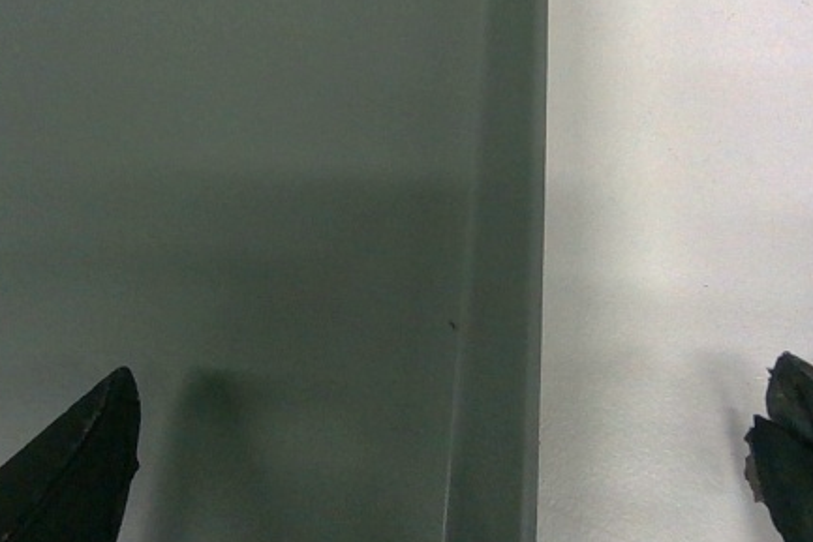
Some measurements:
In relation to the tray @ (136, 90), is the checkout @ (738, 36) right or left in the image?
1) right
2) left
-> 1
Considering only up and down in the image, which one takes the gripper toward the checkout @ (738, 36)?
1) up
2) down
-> 1
